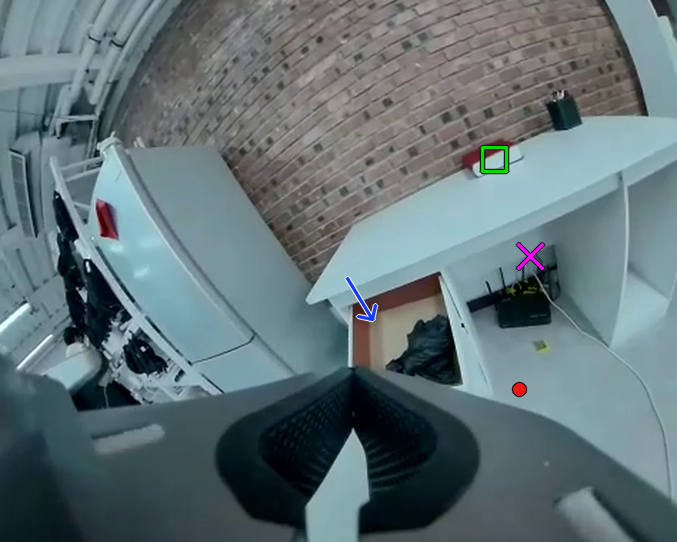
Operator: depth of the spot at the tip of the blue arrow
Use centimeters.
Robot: About 71.6 centimetres.
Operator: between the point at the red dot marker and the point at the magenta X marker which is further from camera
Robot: The point at the magenta X marker.
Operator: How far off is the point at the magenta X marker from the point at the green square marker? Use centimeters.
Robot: About 56.8 centimetres.
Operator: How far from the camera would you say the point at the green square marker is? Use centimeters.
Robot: About 53.2 centimetres.
